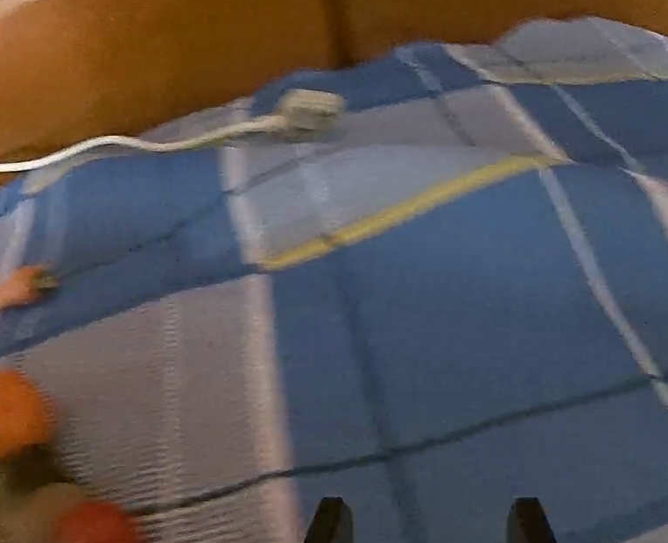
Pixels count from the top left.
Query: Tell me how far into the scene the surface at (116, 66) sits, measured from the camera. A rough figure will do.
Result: 390 millimeters, roughly.
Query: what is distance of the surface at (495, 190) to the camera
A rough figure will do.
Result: That's 214 millimeters.
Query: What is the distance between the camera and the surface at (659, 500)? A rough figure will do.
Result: Somewhere near 125 millimeters.
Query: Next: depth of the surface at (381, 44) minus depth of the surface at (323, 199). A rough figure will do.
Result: Something like 172 millimeters.
